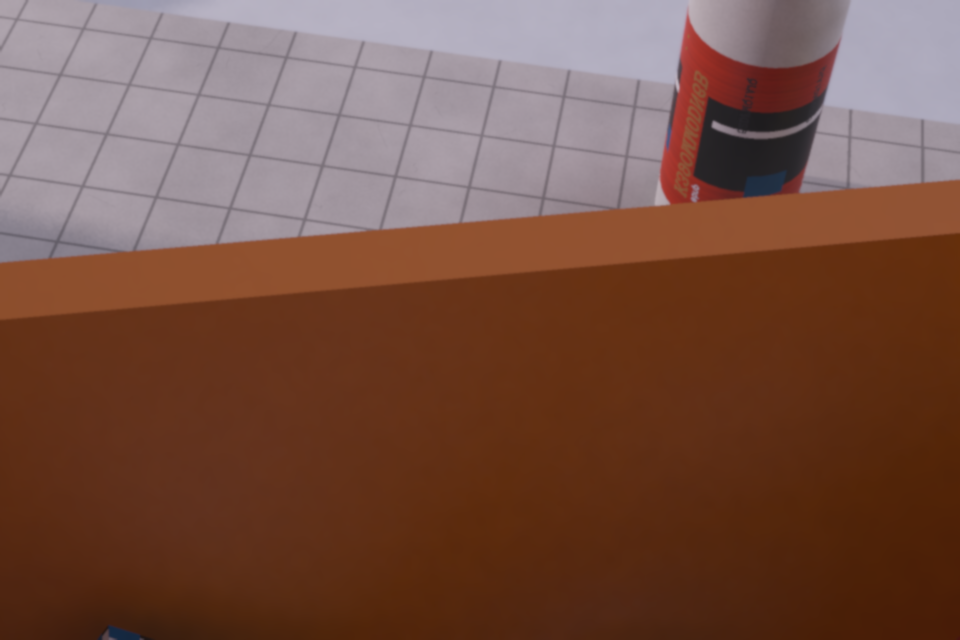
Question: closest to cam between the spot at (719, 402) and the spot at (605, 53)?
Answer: the spot at (719, 402)

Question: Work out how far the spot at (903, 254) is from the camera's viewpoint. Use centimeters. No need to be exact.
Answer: 29 cm

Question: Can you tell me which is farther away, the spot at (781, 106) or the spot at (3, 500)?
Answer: the spot at (781, 106)

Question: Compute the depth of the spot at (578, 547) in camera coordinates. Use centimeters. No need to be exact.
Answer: 35 cm

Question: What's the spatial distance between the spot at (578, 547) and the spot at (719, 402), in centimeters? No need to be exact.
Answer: 6 cm

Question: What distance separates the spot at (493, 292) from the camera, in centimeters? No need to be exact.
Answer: 28 cm

